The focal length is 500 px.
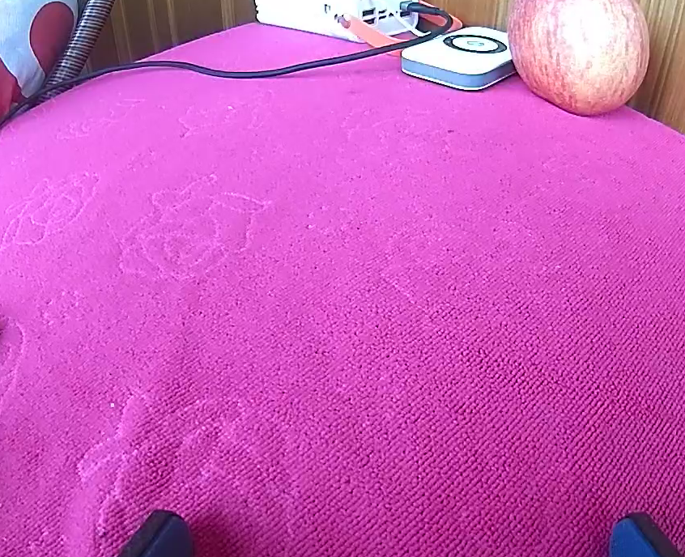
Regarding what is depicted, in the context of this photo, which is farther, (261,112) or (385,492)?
(261,112)

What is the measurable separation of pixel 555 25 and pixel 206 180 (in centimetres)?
18.9

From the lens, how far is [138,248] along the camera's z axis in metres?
0.191

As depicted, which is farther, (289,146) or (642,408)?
(289,146)

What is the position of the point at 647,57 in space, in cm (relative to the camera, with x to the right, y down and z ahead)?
(16.4, -13.5, 22.5)

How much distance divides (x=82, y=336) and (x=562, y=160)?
214mm

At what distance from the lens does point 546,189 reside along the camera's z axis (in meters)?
0.197

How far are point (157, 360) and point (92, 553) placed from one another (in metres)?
0.062

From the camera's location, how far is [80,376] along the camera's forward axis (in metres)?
0.146

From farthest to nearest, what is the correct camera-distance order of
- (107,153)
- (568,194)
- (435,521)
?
1. (107,153)
2. (568,194)
3. (435,521)

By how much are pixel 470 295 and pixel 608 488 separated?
7.4 cm

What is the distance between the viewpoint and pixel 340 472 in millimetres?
117

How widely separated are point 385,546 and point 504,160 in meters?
0.174

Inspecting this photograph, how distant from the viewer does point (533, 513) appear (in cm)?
10.3

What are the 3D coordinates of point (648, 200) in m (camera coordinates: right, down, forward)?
(0.132, -0.040, 0.190)

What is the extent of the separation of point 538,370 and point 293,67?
0.254 meters

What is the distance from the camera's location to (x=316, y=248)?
0.179 m

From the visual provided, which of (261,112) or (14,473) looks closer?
(14,473)

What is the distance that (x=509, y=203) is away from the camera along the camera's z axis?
0.190 metres

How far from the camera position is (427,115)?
25.3 cm

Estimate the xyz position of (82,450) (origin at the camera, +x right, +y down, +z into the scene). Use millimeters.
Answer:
(-78, 46, 126)

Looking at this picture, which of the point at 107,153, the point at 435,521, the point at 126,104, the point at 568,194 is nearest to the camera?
the point at 435,521

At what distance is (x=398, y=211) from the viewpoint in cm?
19.1
